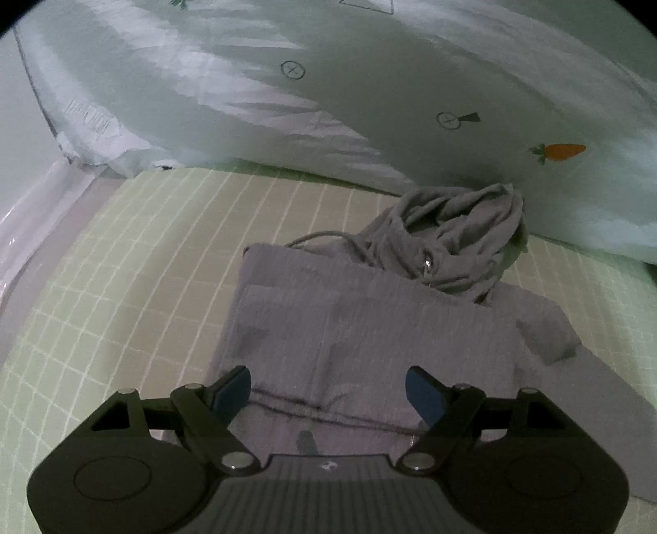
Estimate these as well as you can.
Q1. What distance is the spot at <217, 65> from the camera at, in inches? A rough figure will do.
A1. 11 inches.

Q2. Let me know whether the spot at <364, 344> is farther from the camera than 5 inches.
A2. Yes.

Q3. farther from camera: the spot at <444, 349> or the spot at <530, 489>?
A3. The spot at <444, 349>.

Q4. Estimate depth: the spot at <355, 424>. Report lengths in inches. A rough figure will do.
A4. 8 inches.

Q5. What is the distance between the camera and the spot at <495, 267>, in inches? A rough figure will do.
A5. 12 inches.

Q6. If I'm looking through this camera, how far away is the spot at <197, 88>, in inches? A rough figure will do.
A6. 12 inches.

